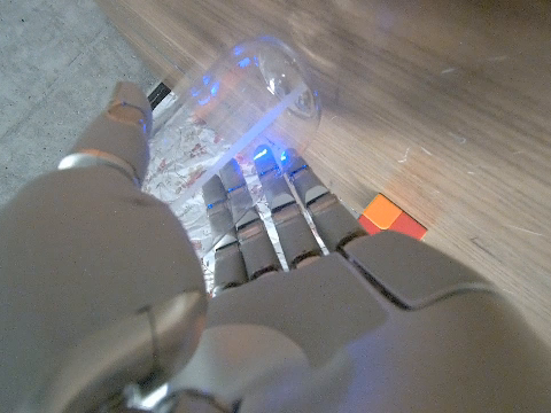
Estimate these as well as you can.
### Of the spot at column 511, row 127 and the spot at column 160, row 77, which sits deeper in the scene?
spot at column 160, row 77

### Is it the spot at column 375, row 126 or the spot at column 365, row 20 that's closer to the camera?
spot at column 365, row 20

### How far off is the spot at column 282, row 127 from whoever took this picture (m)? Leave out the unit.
0.138

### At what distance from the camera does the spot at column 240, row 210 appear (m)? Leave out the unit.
0.126

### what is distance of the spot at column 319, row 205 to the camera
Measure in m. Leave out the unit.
0.121

